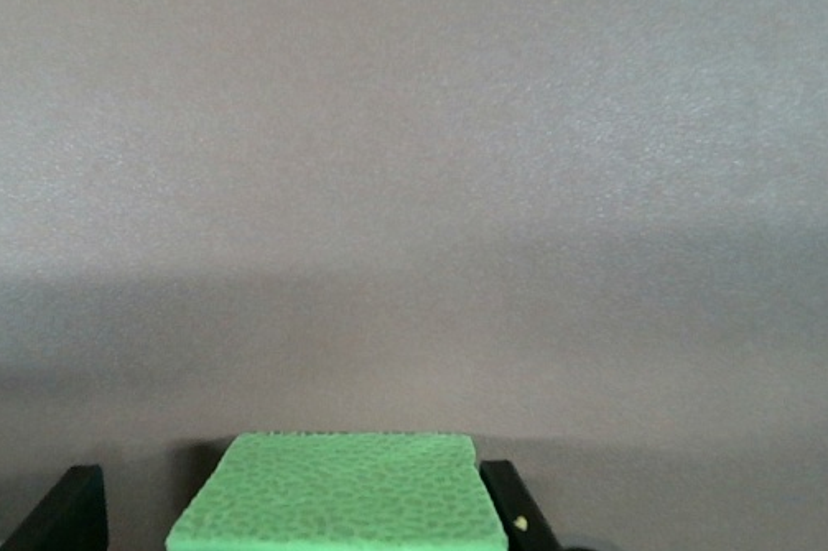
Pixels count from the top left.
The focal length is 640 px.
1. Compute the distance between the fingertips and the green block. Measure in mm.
51 millimeters
